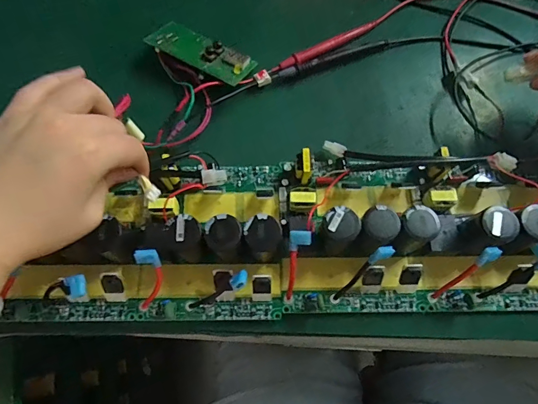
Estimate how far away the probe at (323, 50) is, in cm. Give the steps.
Endpoints: (270, 70), (376, 25)
Real size ~ 12.2 cm
Size in the image = sqrt((376 - 270)**2 + (70 - 25)**2) = 115 px
Focal length ~ 380 px
Distance = focal length * real size / size in the image = 380 * 12.2 / 115 = 40.3 cm
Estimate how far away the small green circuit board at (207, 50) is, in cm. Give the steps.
Endpoints: (154, 31), (248, 75)
Real size ~ 10.5 cm
Size in the image = sqrt((248 - 154)**2 + (75 - 31)**2) = 104 px
Distance = focal length * real size / size in the image = 380 * 10.5 / 104 = 38.4 cm
